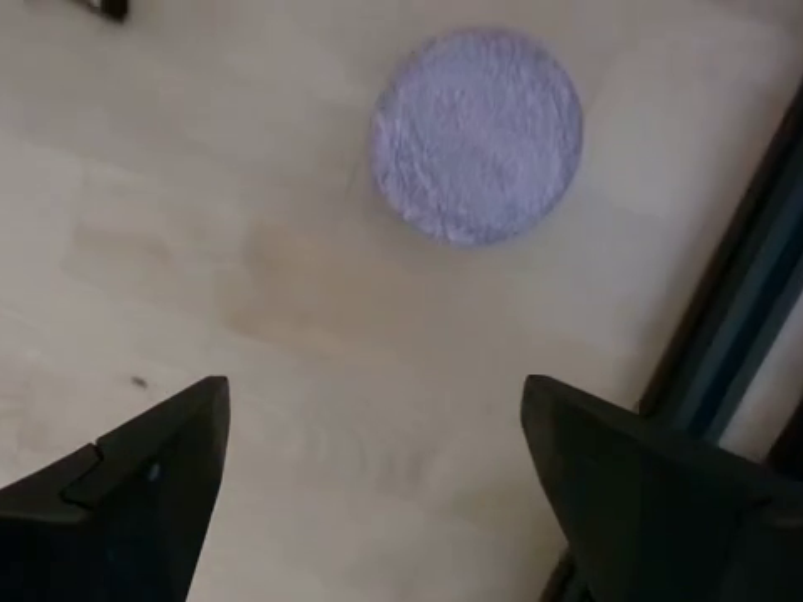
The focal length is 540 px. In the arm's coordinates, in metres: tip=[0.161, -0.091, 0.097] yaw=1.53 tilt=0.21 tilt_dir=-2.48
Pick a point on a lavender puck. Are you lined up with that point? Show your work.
Lavender puck: at (477, 114)
Where the gripper would land: (385, 300)
Gap right in the image ≈ 0.026 m
Gap up in the image ≈ 0.063 m
Image right, in the arm's axes = (cos(yaw), sin(yaw)) = (cos(1.53), sin(1.53)) = (0.041, 0.999)
Image up, in the arm's axes = (-sin(yaw), cos(yaw)) = (-0.999, 0.041)
Move = gap right * image right + gap up * image up = 0.026 * (0.041, 0.999) + 0.063 * (-0.999, 0.041) = (-0.062, 0.029) m
Goal = tip + move = (0.161, -0.091) + (-0.062, 0.029) = (0.099, -0.062) m
Length of the move = sqrt((-0.062)^2 + 0.029^2) = 0.068 m
Lined up (within 0.02 m)? 0.068 >= 0.02, so no
